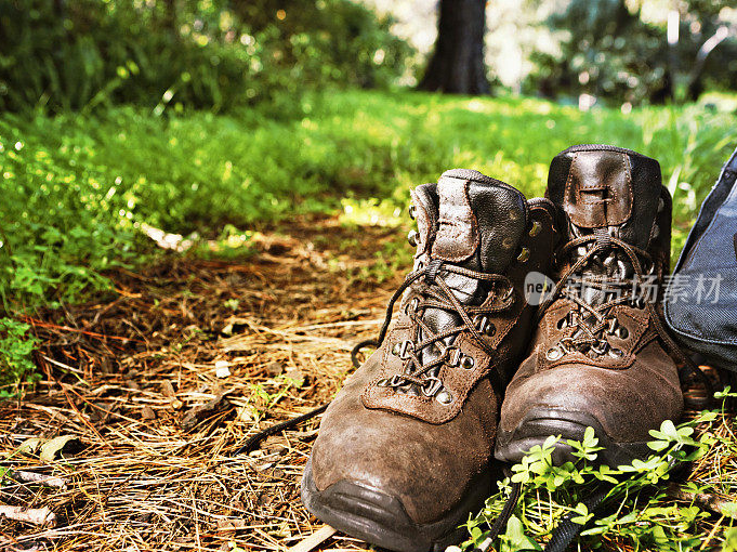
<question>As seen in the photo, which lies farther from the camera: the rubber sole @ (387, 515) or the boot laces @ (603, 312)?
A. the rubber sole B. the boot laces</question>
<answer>B. the boot laces</answer>
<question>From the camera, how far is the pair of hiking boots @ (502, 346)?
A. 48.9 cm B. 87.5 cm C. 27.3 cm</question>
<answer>A. 48.9 cm</answer>
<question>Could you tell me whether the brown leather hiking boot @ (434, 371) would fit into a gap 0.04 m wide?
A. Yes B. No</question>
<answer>B. No</answer>
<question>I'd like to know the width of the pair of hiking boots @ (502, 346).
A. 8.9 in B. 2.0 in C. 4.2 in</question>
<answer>A. 8.9 in</answer>
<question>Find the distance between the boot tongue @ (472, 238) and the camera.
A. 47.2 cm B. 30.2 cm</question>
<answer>A. 47.2 cm</answer>
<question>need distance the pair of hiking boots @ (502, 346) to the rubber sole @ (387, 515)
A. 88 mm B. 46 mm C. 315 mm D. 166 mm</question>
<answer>D. 166 mm</answer>
